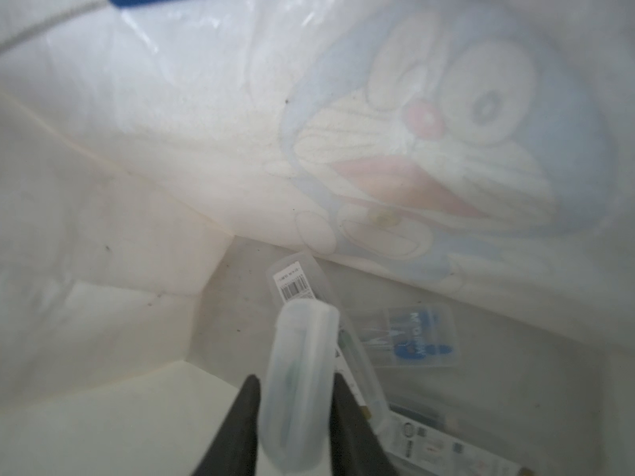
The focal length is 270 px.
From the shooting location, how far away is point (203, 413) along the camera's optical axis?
19.1 cm

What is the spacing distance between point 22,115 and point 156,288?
0.093 metres

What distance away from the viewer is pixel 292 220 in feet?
0.662

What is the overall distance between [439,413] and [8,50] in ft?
0.908

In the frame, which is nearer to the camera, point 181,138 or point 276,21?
point 276,21

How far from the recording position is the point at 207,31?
0.072 metres

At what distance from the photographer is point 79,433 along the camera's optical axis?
11.8 centimetres

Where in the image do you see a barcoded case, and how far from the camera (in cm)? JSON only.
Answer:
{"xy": [293, 284], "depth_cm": 19.1}

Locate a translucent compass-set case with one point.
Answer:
(301, 371)

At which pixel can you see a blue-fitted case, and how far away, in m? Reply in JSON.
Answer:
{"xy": [418, 342], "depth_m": 0.212}

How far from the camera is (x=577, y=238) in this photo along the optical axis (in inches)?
4.00

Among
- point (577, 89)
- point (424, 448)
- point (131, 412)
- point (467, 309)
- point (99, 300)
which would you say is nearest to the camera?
point (577, 89)

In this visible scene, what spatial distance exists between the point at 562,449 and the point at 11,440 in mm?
295

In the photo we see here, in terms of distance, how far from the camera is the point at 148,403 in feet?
0.538

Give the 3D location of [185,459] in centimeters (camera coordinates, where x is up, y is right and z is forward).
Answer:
(-12.2, -7.8, 15.2)

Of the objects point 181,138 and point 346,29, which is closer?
point 346,29

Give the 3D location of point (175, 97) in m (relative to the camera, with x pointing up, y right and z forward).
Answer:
(0.047, -0.051, 0.090)

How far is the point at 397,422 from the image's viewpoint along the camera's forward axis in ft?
0.618

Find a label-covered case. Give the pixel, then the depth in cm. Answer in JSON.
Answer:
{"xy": [447, 449], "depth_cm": 18.1}

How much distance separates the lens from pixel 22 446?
9.7 centimetres

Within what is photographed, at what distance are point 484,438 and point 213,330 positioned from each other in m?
0.223
